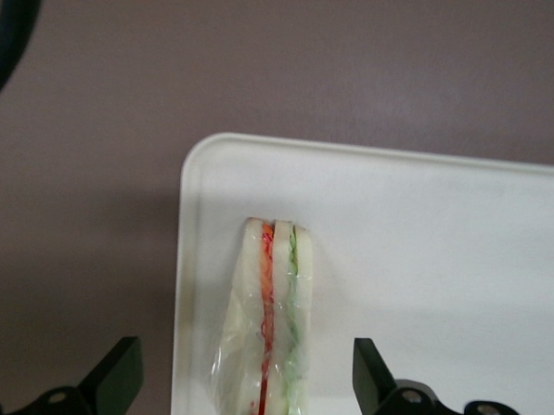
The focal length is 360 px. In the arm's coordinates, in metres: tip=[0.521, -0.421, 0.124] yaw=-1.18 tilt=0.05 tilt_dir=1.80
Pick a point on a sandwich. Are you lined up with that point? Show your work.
Sandwich: at (273, 325)
Spot straight below the gripper: (264, 284)
Offset right in the image ≈ 0.007 m
Offset up in the image ≈ -0.023 m
Image right, in the arm's axes = (cos(yaw), sin(yaw)) = (cos(-1.18), sin(-1.18)) = (0.381, -0.925)
Image up, in the arm's axes = (-sin(yaw), cos(yaw)) = (0.925, 0.381)
Move = offset right × image right + offset up × image up = 0.007 × (0.381, -0.925) + (-0.023) × (0.925, 0.381) = (-0.019, -0.015) m
New position = tip + move = (0.521, -0.421) + (-0.019, -0.015) = (0.502, -0.436) m
Length of the move = √((-0.019)² + (-0.015)²) = 0.024 m
Lined up (within 0.02 m)? 0.024 ≥ 0.02, so no
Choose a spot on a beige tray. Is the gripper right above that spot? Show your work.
Beige tray: at (442, 241)
Spot straight below the gripper: (264, 284)
Offset right in the image ≈ 0.131 m
Offset up in the image ≈ 0.024 m
Image right, in the arm's axes = (cos(yaw), sin(yaw)) = (cos(-1.18), sin(-1.18)) = (0.381, -0.925)
Image up, in the arm's axes = (-sin(yaw), cos(yaw)) = (0.925, 0.381)
Move = offset right × image right + offset up × image up = 0.131 × (0.381, -0.925) + 0.024 × (0.925, 0.381) = (0.072, -0.112) m
New position = tip + move = (0.521, -0.421) + (0.072, -0.112) = (0.593, -0.533) m
Length of the move = √(0.072² + (-0.112)²) = 0.133 m
Lined up (within 0.02 m)? 0.133 ≥ 0.02, so no
